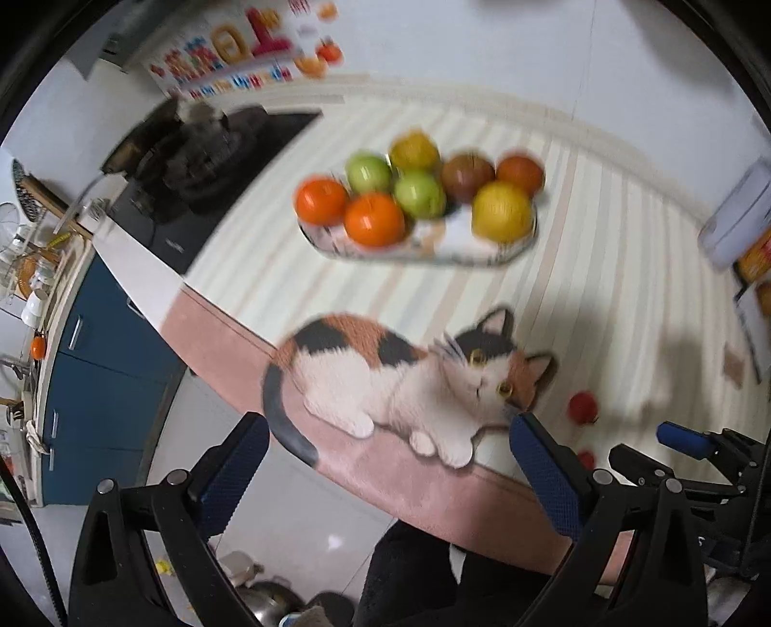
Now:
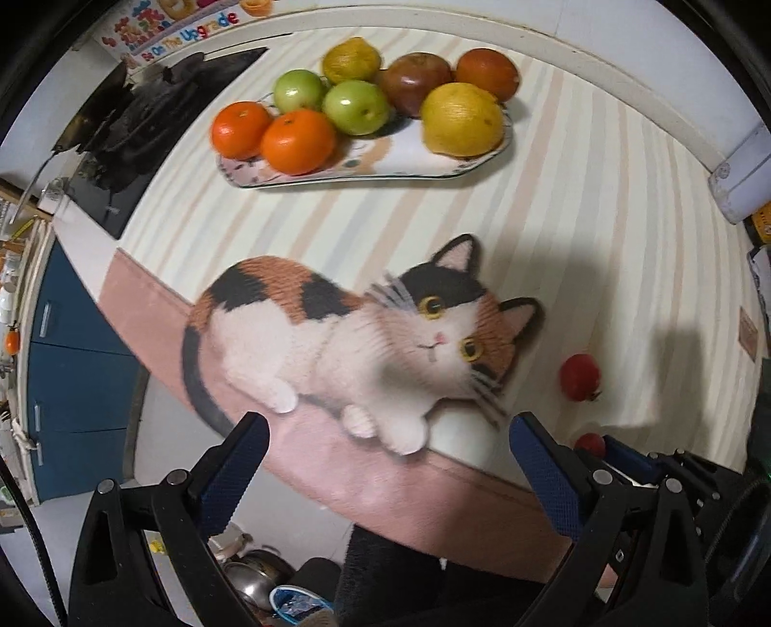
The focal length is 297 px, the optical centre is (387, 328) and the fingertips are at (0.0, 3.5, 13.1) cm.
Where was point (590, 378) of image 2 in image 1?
[590, 408]
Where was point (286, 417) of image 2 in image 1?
[363, 440]
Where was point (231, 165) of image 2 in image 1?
[313, 233]
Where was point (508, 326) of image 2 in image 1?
[531, 373]
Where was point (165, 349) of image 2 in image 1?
[243, 381]
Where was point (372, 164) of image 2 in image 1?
[433, 246]
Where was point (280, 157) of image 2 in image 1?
[362, 236]
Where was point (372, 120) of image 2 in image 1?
[434, 210]
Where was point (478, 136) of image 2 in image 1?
[514, 231]
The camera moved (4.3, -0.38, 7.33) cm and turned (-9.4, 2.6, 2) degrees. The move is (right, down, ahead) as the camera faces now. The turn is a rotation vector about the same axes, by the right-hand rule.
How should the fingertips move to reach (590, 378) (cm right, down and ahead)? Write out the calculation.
Match in image 1: (590, 408)
Lens distortion: too large to triangulate
Depth by eye ≈ 16.0 cm
Right of the camera ≈ 13.3 cm
Down from the camera ≈ 3.3 cm
From the fingertips = (right, down, depth) - fingertips = (13.3, 3.3, 16.0) - (0.0, 3.5, 13.1) = (13.3, -0.2, 2.9) cm
If I closed now, would that point be between the fingertips? no
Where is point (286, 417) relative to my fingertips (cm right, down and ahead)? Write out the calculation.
Match in image 1: (363, 440)
Lens distortion: too large to triangulate
Depth by eye ≈ 20.6 cm
Right of the camera ≈ -7.6 cm
Down from the camera ≈ 6.7 cm
From the fingertips = (right, down, depth) - fingertips = (-7.6, 6.7, 20.6) - (0.0, 3.5, 13.1) = (-7.6, 3.2, 7.5) cm
If I closed now, would that point be between the fingertips? no
